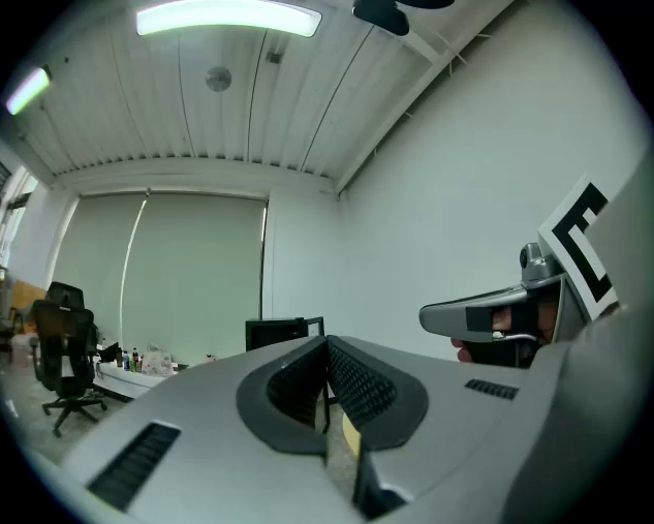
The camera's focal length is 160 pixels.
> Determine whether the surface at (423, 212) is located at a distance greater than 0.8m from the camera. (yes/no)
Yes
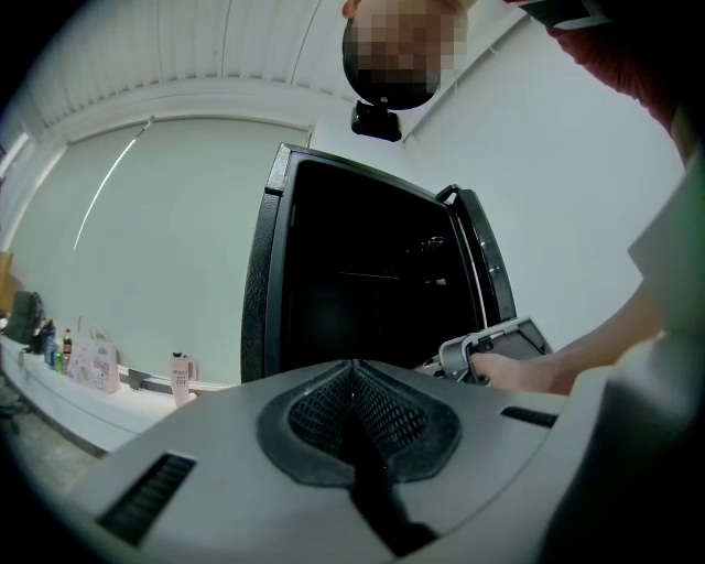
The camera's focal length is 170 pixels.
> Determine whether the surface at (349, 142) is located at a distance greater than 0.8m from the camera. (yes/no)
Yes
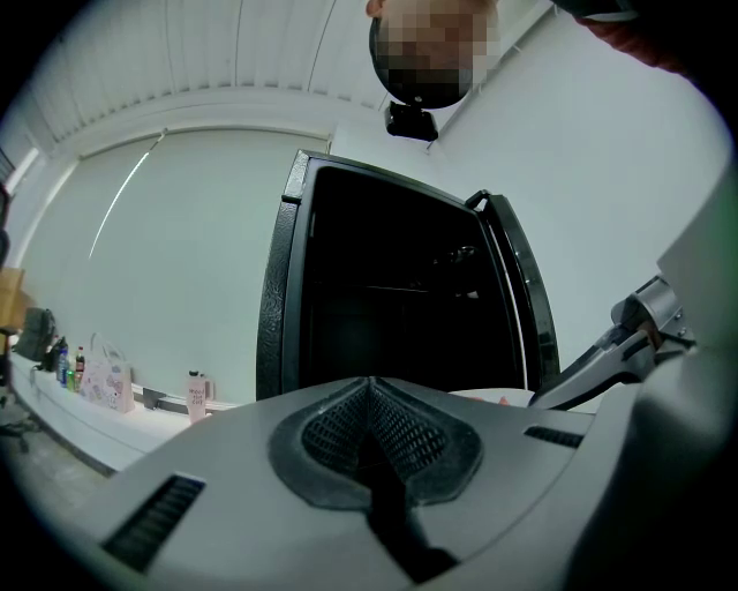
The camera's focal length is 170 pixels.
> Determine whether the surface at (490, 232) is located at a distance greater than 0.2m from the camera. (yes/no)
Yes
